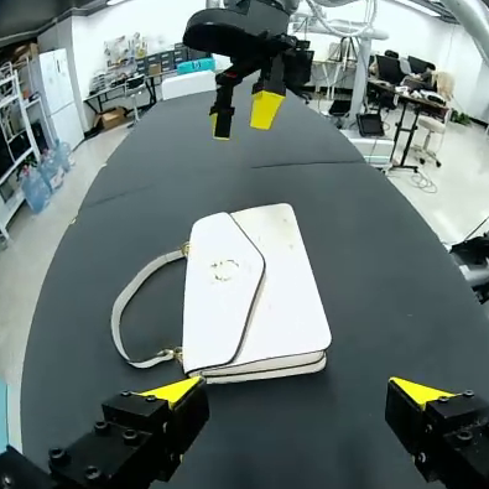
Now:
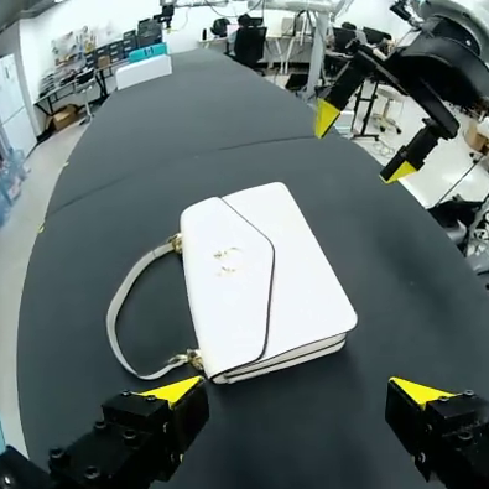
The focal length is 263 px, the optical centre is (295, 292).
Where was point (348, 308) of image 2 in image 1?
[324, 327]
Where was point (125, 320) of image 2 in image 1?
[130, 314]
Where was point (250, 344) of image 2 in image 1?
[225, 349]
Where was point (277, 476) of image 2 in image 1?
[235, 480]
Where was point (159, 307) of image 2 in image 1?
[161, 306]
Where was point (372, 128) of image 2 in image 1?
[411, 159]
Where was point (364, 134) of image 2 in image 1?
[403, 165]
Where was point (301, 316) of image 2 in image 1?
[277, 330]
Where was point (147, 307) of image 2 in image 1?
[151, 305]
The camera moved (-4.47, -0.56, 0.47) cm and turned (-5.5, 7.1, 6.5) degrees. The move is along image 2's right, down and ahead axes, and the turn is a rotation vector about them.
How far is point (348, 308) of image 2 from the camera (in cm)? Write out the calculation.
Match in image 1: (324, 327)
Lens distortion: small
With the camera's turn undone = (324, 327) rotated by (5.5, -7.1, -6.5) degrees = (294, 300)
Shift in x = 294 - 348 = -54 px
Pixels from centre = 294 - 295 = -1 px
Depth = (focal length * move right - pixels from centre * move ahead) / shift = (263 * (-4.47) - (-1) * 0.47) / (-54) = (-1175.61 - (-0.47)) / (-54) = -1175.14 / (-54) = 21.8 cm
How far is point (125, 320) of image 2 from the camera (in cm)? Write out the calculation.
Match in image 1: (130, 314)
Lens distortion: too large to triangulate
Depth: about 25.5 cm
